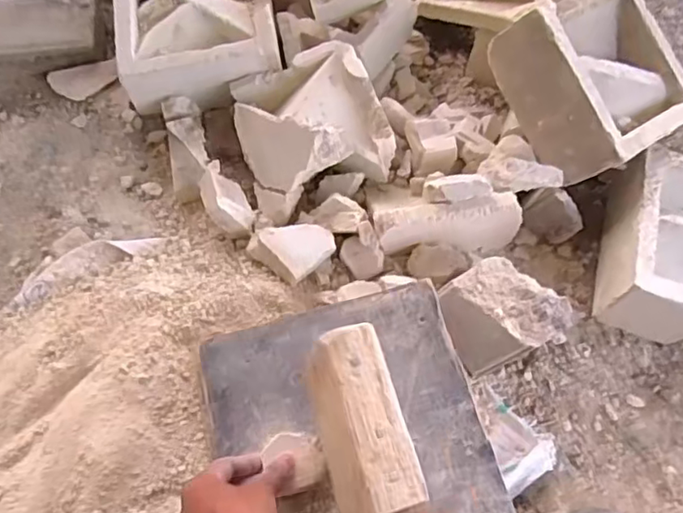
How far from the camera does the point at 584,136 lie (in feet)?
2.264

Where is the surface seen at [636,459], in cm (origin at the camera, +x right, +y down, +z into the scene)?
(31.6, 21.8, 65.8)

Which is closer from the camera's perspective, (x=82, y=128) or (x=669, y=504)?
(x=669, y=504)

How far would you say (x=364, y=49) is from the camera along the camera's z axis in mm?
799

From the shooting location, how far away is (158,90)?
765mm

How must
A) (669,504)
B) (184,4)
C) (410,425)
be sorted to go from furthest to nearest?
(184,4) > (669,504) > (410,425)

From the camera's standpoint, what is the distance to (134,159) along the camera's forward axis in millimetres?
792

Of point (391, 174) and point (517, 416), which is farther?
point (391, 174)

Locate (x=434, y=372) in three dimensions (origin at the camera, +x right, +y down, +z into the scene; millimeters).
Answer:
(90, 112, 591)

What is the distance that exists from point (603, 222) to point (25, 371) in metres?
0.687

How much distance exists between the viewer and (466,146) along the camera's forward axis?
791 mm

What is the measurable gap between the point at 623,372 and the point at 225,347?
0.453 m

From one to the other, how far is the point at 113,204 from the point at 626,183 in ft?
2.086

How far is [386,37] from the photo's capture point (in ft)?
2.712

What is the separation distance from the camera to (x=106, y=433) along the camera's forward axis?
55.2 cm

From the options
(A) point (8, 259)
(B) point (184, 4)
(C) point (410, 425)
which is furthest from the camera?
(B) point (184, 4)

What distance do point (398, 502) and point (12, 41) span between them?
0.750 metres

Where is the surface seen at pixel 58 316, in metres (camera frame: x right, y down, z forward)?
(-0.295, 0.062, 0.639)

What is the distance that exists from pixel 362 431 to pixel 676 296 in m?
0.399

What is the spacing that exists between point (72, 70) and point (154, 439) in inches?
20.57

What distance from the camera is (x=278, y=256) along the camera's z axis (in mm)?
679

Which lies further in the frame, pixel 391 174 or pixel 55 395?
pixel 391 174

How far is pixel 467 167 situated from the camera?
78.8 centimetres
